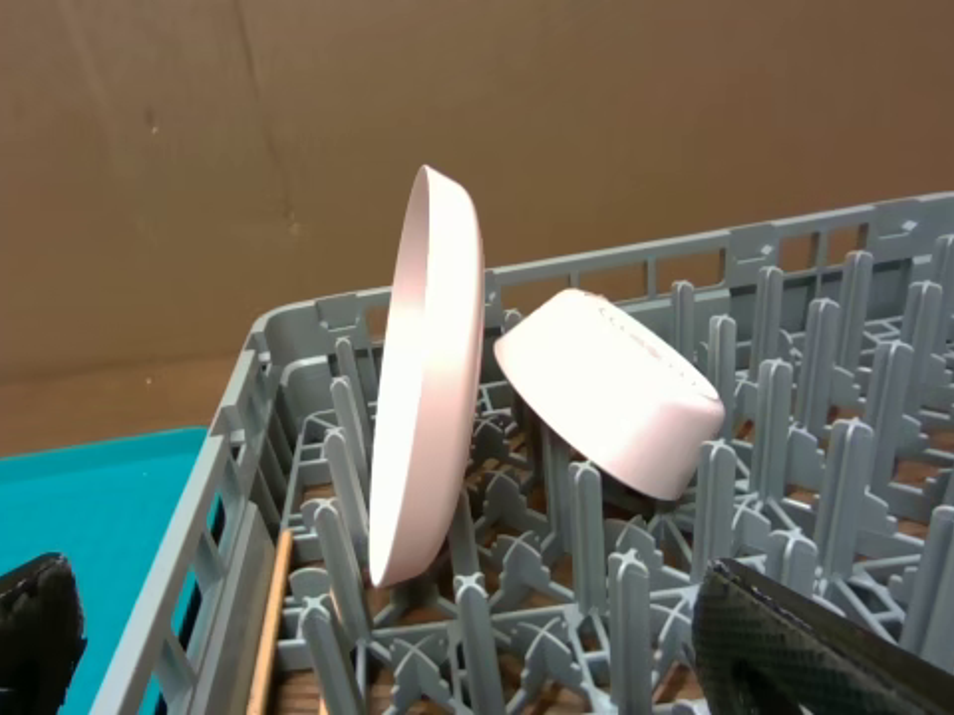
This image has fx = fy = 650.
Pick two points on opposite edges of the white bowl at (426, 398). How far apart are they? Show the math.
Real size ≈ 15.0 cm
Opposite edges: (407, 578), (451, 181)
Size in pixels = sqrt((451 - 407)^2 + (578 - 181)^2) = 399 px
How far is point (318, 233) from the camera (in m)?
0.600
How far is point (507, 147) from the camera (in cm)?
55.5
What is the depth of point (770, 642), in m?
0.077
